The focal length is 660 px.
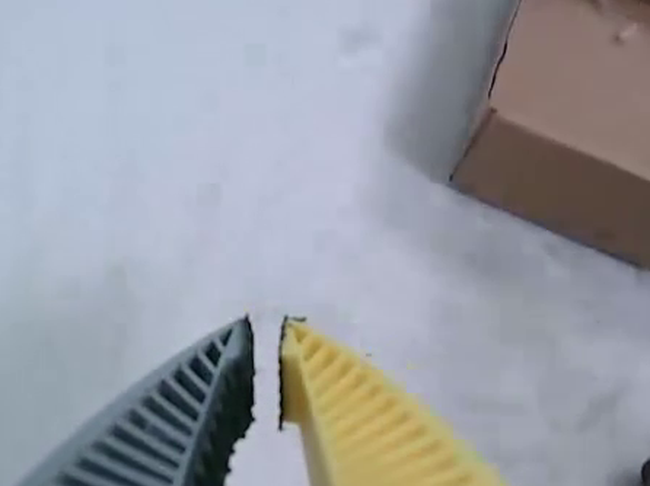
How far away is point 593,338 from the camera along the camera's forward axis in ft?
0.709

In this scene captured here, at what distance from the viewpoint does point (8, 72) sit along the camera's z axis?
0.214 m

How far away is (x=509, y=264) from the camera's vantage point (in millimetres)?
223

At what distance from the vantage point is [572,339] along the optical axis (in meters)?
0.214

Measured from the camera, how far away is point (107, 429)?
0.311 feet

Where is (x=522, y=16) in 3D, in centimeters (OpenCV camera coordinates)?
(7.8, -9.0, 26.2)

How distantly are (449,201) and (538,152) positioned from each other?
0.133 feet

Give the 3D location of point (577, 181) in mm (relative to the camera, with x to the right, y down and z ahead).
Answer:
(76, -19, 203)

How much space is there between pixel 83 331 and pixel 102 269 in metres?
0.019

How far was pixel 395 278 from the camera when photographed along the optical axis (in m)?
0.210

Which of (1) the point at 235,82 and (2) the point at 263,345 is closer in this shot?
(2) the point at 263,345

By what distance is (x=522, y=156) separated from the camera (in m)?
0.201

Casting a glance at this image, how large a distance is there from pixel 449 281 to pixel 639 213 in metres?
0.060

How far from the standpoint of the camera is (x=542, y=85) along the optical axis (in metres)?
0.251

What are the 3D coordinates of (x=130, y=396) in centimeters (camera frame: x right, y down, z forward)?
(-3.0, 2.4, 10.2)

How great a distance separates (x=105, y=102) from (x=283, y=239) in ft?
0.254

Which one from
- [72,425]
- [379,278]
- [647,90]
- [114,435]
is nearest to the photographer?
[114,435]

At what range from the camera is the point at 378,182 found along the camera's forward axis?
228 mm

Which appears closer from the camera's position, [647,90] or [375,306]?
[375,306]

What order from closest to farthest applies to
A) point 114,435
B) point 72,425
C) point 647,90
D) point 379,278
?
point 114,435, point 72,425, point 379,278, point 647,90

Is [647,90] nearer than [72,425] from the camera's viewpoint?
No

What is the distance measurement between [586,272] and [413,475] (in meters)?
0.158
